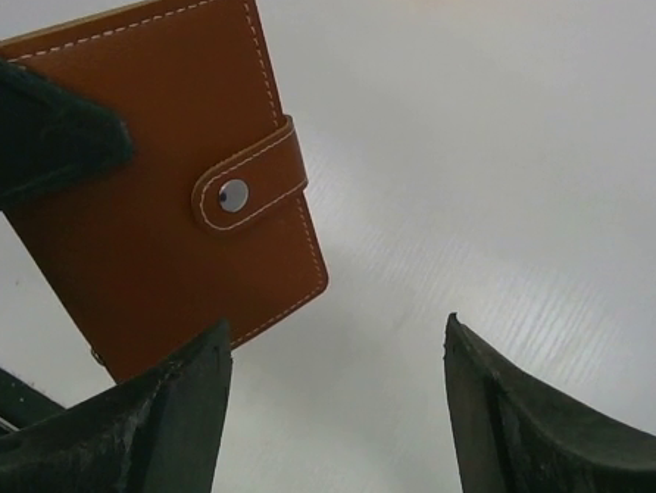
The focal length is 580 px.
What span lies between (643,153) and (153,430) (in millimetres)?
398

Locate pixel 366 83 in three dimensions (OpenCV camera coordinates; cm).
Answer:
(2.8, -11.4, 40.5)

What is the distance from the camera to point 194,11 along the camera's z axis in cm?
14.3

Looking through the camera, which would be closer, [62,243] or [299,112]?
[62,243]

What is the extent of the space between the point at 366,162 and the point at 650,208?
0.20 m

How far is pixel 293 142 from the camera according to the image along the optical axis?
0.17 meters

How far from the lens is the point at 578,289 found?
1.252ft

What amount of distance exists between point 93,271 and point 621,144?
1.197ft

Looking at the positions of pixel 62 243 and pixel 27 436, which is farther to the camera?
pixel 62 243

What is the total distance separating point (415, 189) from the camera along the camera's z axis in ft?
1.29

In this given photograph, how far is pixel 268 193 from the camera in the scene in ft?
0.57

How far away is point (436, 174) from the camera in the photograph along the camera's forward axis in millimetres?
395

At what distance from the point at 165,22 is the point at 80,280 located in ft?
0.22

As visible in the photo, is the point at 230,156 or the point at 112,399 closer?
the point at 112,399

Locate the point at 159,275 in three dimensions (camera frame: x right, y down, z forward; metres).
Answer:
(-0.047, 0.008, 0.164)

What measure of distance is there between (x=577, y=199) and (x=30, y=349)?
386 millimetres

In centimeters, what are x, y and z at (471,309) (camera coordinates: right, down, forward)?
(9.7, 4.3, 38.4)

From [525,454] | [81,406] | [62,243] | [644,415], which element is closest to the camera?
[525,454]

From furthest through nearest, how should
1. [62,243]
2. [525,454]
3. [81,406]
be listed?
[62,243]
[81,406]
[525,454]

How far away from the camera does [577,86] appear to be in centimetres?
39.8

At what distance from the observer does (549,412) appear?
8.6 cm

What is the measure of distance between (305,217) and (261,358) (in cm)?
22.0

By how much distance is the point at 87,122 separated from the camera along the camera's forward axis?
0.442ft
